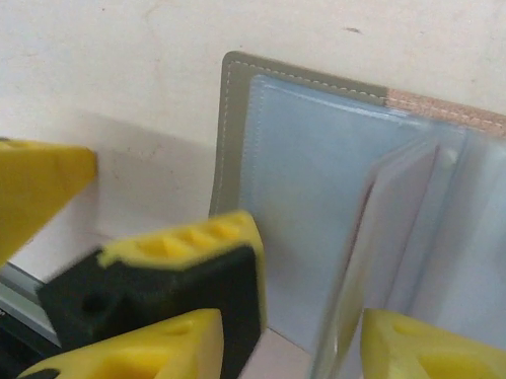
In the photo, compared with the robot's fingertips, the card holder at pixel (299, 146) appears higher.
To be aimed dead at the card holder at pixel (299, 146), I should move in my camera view up.
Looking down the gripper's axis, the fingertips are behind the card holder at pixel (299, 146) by 6.1 cm.
